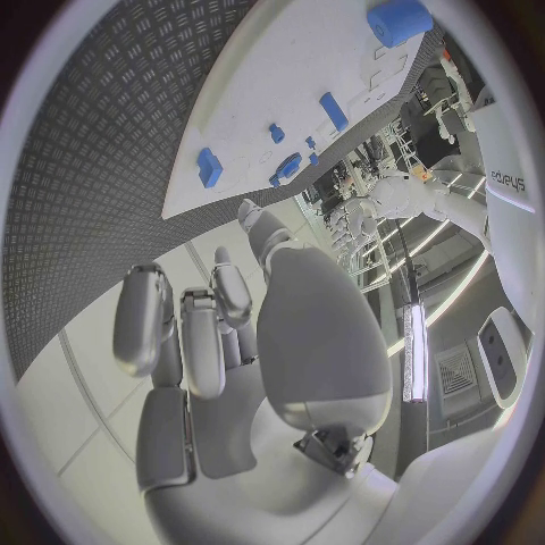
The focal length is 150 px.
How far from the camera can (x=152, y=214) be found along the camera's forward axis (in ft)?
0.502

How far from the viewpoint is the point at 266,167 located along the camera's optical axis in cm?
24.9

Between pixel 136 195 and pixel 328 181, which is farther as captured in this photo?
pixel 328 181

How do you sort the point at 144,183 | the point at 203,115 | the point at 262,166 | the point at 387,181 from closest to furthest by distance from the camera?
the point at 203,115 → the point at 144,183 → the point at 262,166 → the point at 387,181

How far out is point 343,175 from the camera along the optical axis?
1.822 m

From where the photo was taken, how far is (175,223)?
0.214m

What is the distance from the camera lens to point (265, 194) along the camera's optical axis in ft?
1.364

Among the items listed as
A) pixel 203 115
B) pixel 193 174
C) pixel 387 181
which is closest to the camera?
pixel 203 115

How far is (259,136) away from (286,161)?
13.1cm

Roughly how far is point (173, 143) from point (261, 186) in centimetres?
24.3

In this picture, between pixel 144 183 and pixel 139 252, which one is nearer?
pixel 144 183

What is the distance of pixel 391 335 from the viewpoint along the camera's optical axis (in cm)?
185.3

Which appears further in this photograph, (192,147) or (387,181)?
(387,181)

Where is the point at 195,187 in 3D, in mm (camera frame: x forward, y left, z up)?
(168, 88, 84)

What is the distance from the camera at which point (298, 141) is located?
0.224 m

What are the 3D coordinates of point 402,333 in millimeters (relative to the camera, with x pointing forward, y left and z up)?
(1723, -2049, -735)

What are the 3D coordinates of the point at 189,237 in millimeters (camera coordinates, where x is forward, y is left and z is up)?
(304, 169, 60)

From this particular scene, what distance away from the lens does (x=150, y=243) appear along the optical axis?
0.652 feet

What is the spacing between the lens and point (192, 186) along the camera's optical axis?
0.161 metres

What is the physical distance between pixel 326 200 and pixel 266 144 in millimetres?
1955

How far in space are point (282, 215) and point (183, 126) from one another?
56.02 inches

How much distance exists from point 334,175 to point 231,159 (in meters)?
2.113

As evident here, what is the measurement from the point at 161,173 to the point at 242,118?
8.7cm
